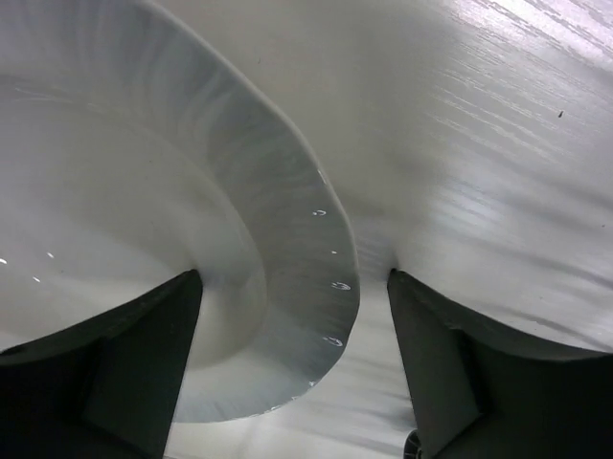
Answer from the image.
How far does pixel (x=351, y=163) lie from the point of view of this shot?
roughly 11.7 centimetres
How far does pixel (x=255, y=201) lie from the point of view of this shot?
roughly 11.6 centimetres
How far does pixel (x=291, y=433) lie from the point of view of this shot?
roughly 24.9 centimetres
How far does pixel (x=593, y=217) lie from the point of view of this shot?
roughly 12.2 centimetres
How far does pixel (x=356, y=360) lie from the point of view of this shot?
roughly 18.7 centimetres
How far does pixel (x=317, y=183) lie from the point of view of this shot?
roughly 11.3 centimetres
